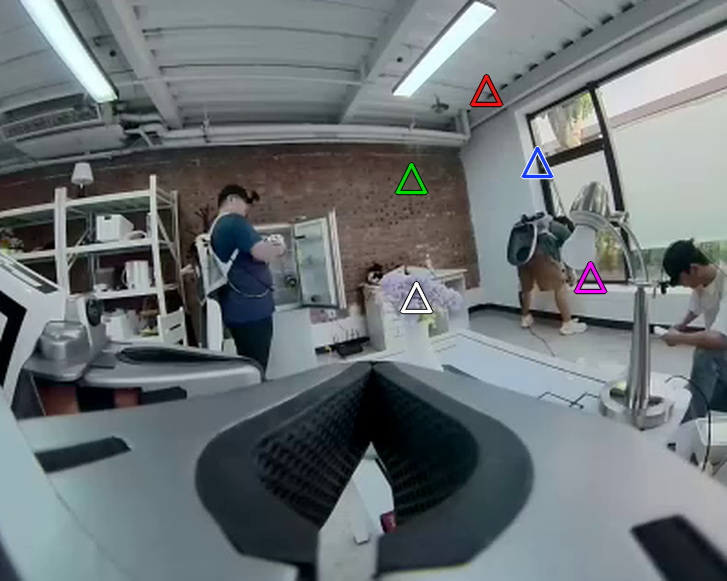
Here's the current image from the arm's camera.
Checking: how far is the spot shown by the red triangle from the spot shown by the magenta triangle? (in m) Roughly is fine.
2.6
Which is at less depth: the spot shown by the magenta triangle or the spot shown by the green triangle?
spot shown by the magenta triangle
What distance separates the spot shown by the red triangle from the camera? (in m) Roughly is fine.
2.6
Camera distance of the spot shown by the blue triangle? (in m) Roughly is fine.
2.8
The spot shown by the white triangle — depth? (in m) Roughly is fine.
0.5
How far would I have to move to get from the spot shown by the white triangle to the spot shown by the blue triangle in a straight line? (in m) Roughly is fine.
3.4
